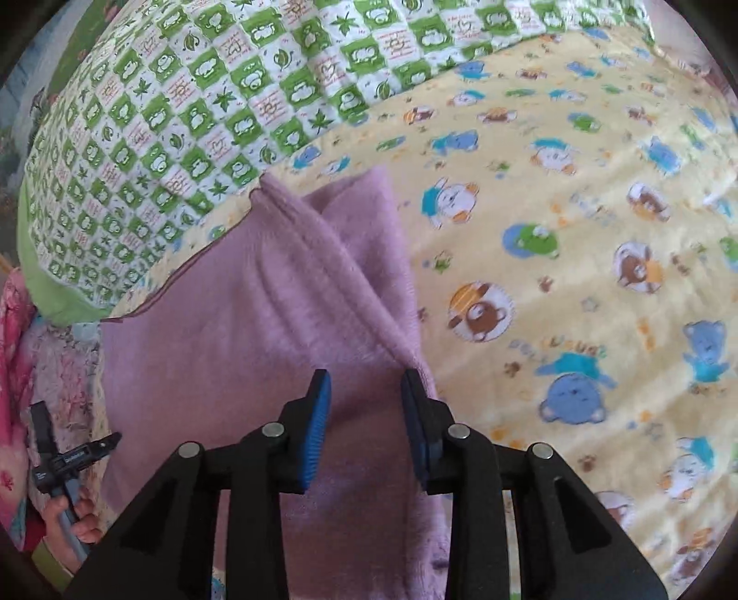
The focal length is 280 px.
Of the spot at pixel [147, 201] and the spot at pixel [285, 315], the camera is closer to the spot at pixel [285, 315].
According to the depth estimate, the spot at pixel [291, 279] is 6.2 inches from the camera.
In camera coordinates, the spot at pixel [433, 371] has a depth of 5.1 inches.
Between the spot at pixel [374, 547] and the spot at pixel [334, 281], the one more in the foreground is the spot at pixel [374, 547].
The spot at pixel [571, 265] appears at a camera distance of 4.3 inches.
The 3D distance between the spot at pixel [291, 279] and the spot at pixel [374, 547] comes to 5.7 inches.
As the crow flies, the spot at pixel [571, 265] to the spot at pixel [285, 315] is 5.9 inches.
